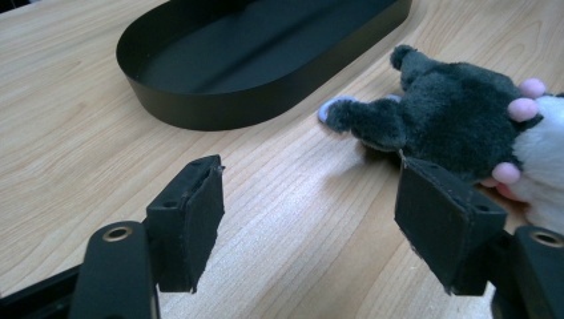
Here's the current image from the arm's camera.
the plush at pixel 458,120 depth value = 130 mm.
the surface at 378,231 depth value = 146 mm.
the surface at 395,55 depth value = 190 mm.
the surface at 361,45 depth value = 232 mm.
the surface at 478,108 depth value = 129 mm.
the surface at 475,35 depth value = 252 mm.
